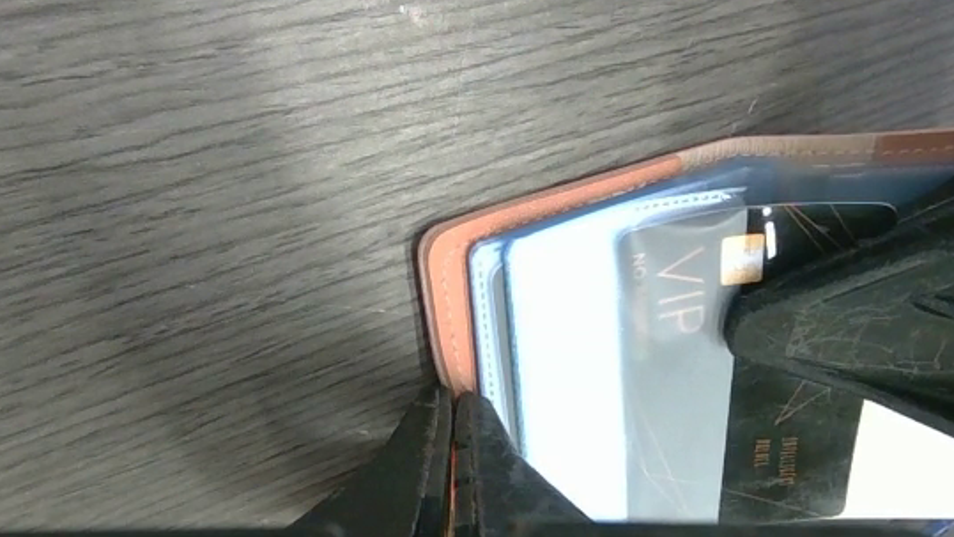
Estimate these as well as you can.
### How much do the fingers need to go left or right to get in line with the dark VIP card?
0.067 m right to line up with the dark VIP card.

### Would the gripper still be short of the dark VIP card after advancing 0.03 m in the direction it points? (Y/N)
N.

